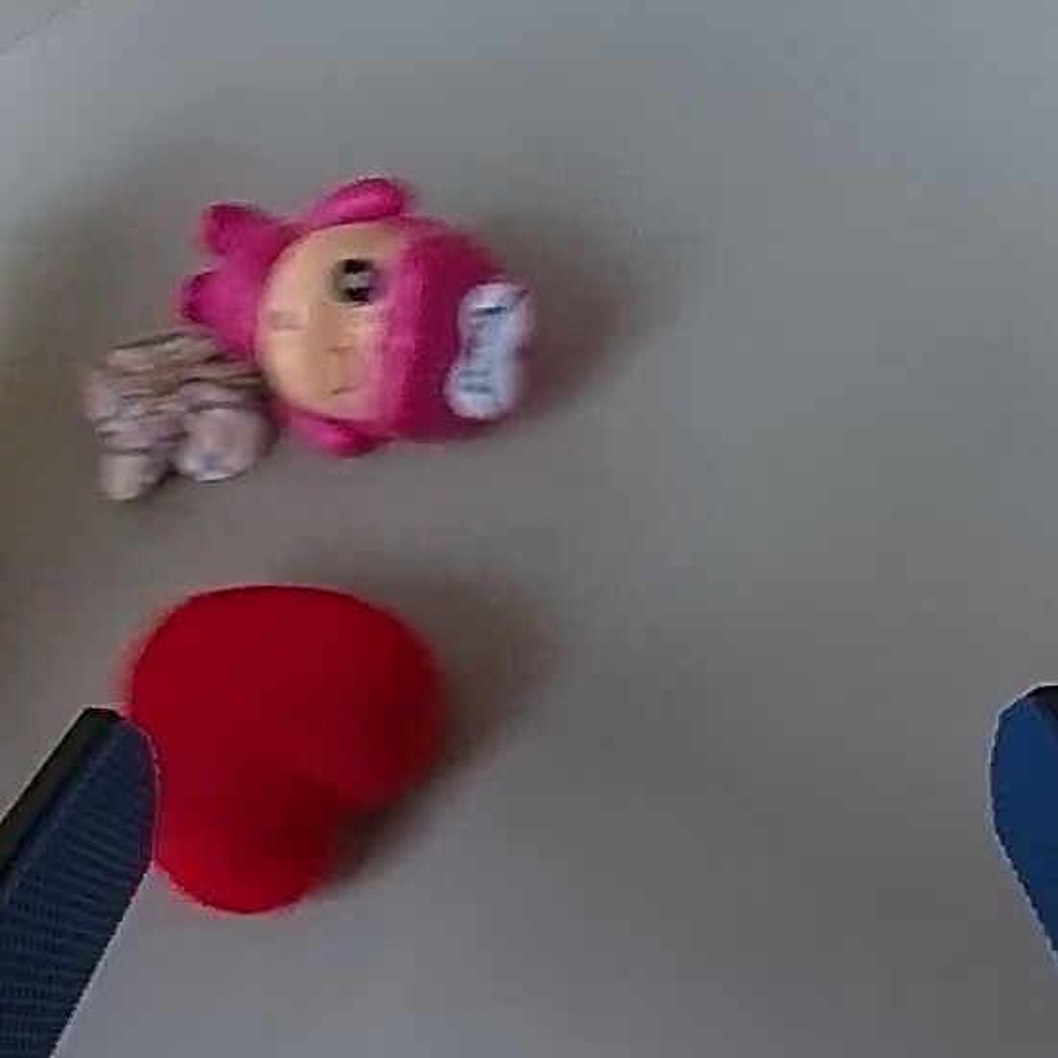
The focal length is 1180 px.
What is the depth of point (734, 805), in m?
0.147
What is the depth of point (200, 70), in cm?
31.6
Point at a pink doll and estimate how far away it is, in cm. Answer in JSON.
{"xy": [381, 325], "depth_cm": 17.7}
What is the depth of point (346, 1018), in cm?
13.7
